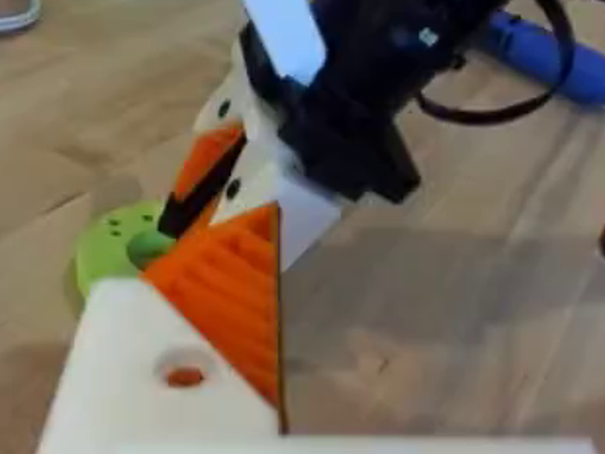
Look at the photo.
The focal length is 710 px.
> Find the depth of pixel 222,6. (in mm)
~683 mm
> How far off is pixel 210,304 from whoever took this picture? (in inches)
~5.0 in
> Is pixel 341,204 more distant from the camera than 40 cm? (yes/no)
no
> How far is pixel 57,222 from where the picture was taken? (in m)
~0.410 m
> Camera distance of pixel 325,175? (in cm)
~26.7 cm
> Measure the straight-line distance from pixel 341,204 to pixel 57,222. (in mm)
~205 mm
